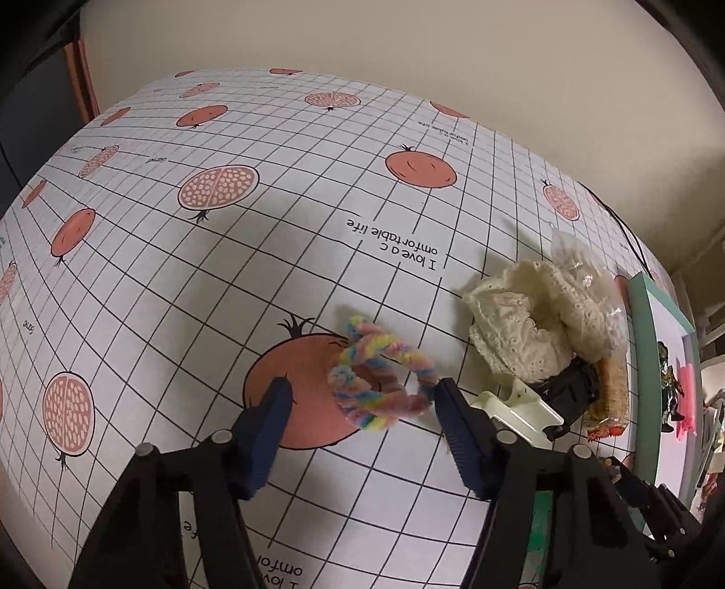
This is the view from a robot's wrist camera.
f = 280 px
The Euclidean distance from the spot at pixel x=545, y=385 to the worktop at x=226, y=271 measures 202 mm.
The estimated depth of the worktop at x=226, y=271 from the camera is 158 mm.
The z-distance from the camera to the cream clip at x=514, y=410 is 107 mm.
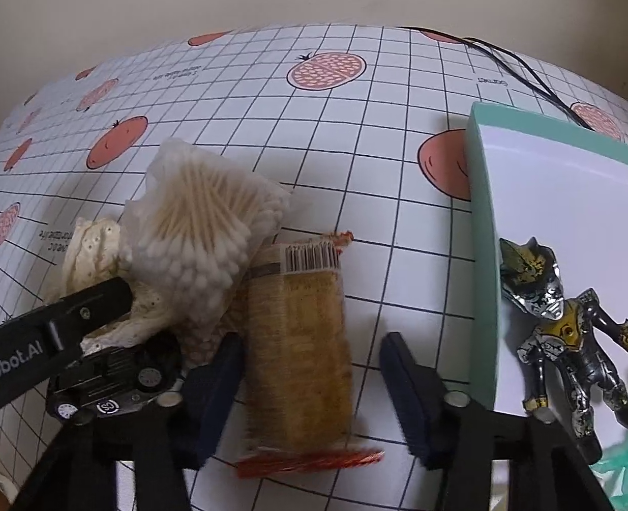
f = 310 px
The Euclidean distance from the spot at pixel x=507, y=200 to the spot at pixel x=148, y=276 measures 176 mm.
The estimated depth of the spot at pixel x=95, y=419 from the camera is 61 mm.
The z-distance from the camera to the spot at pixel x=335, y=71 is 228 mm.
